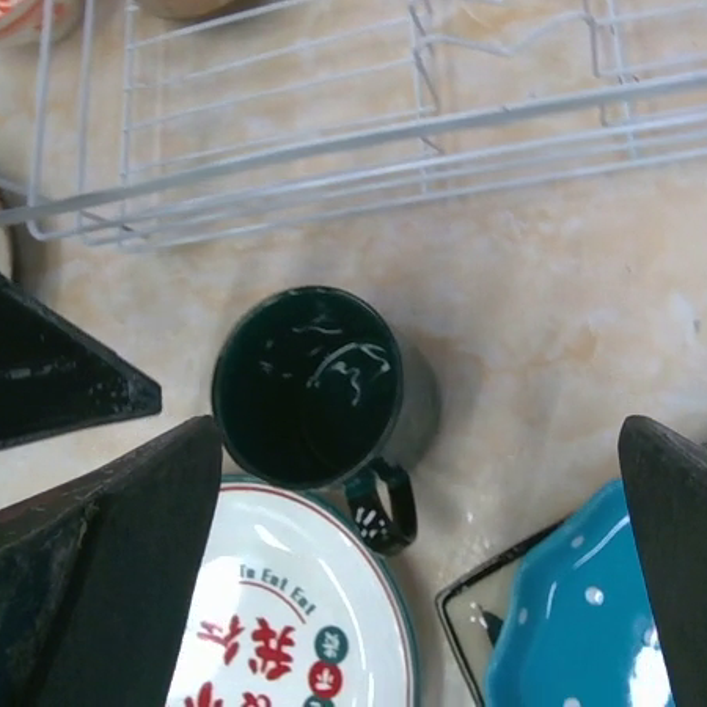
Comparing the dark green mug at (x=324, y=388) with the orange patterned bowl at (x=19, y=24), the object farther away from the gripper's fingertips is the orange patterned bowl.
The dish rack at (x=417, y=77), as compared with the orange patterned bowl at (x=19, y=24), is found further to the right in the image.
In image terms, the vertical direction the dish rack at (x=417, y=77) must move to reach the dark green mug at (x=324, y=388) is down.
